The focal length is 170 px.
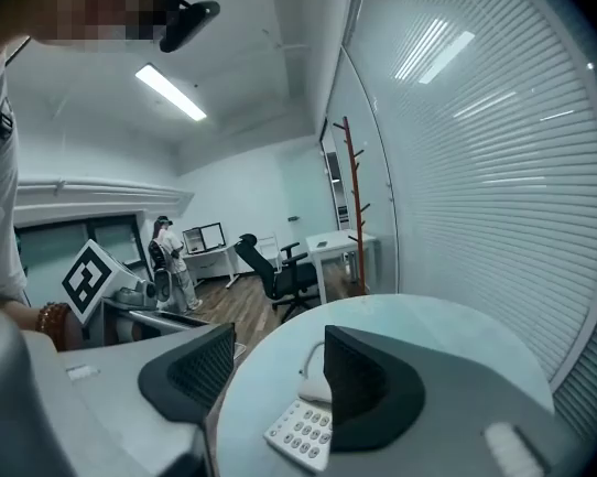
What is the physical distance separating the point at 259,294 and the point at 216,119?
11.170 ft

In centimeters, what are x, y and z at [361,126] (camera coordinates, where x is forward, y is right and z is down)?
(123.2, 55.1, -94.9)

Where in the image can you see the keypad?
[304,433]

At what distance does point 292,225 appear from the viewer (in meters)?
3.096

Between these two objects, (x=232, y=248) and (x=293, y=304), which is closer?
(x=293, y=304)

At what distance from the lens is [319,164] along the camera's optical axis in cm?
295.0

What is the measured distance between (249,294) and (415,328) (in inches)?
88.09

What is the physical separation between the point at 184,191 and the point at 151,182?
2.159 feet

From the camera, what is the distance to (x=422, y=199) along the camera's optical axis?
79.0 centimetres

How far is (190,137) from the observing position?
2.806m

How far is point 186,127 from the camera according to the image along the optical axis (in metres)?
2.479

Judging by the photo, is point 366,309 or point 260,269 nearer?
point 366,309

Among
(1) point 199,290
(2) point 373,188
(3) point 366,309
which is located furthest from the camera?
(1) point 199,290

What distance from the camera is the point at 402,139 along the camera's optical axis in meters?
0.812

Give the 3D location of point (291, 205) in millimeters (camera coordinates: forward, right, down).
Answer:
(3044, -128, -615)

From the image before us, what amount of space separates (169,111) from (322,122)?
101.14 inches

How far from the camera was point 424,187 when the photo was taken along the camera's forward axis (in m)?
0.753

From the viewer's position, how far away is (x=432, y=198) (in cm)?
71.3
